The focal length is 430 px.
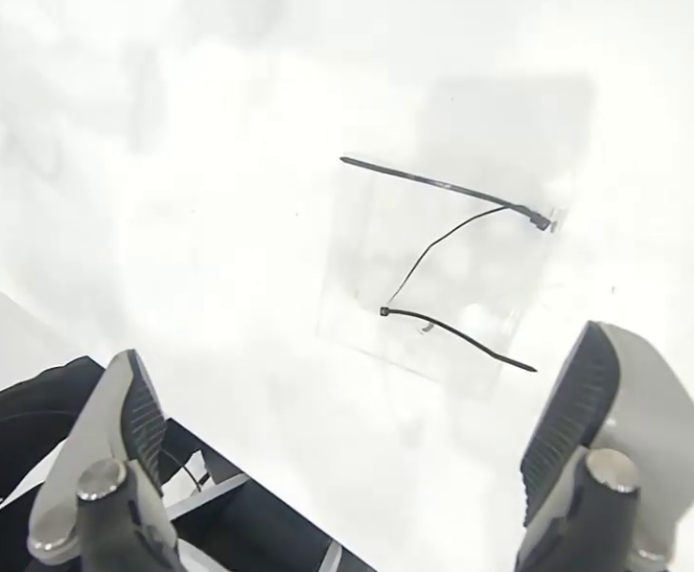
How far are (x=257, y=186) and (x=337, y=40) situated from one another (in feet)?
0.289

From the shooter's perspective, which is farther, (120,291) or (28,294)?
(28,294)

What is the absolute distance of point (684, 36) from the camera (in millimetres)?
158

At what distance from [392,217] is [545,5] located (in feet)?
0.341

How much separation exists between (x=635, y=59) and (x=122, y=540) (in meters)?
0.215

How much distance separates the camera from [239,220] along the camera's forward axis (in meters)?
0.272

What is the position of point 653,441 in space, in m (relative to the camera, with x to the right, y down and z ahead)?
(0.055, 0.028, 0.074)

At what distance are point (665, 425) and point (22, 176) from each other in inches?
16.78

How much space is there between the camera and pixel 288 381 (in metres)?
0.293

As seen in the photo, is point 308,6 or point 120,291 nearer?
point 308,6

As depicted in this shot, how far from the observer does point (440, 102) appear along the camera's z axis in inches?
7.91

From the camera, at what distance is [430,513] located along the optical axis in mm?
272

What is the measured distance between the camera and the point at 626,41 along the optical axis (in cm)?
16.6

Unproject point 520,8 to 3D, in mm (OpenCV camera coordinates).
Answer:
(68, -107, 177)

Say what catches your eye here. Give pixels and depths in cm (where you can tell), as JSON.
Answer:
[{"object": "white table", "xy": [656, 43], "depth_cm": 16.2}, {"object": "clear sheet", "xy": [473, 279]}, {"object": "bench", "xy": [272, 43], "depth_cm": 22.9}]

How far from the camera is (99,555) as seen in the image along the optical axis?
67 mm

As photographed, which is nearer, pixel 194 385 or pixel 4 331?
pixel 194 385

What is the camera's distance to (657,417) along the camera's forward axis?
0.076 metres
